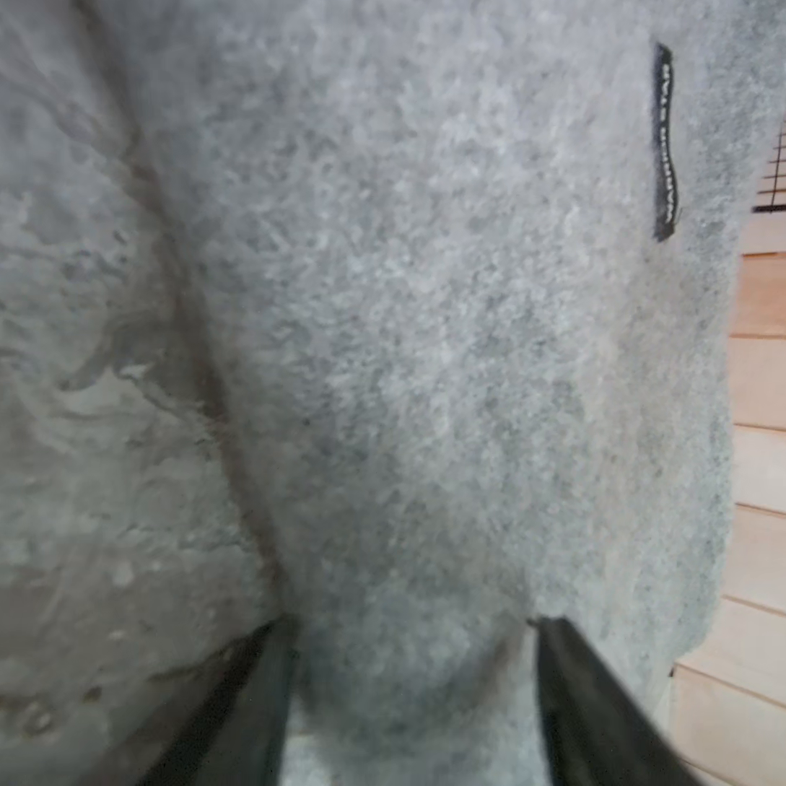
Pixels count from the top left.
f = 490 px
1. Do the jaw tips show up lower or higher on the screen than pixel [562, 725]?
higher
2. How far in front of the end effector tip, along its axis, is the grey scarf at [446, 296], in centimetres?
1.2 cm
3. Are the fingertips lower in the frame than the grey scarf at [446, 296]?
yes
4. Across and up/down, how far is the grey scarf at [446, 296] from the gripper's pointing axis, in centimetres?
0.5 cm to the right / 6.1 cm up
